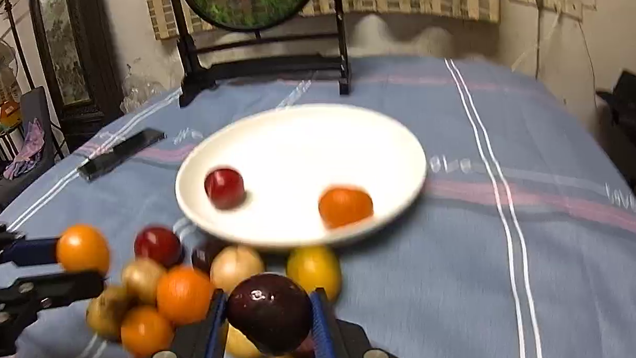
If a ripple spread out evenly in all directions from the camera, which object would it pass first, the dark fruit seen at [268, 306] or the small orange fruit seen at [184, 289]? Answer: the dark fruit
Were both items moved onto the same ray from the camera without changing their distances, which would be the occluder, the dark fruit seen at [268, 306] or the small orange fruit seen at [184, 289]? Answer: the dark fruit
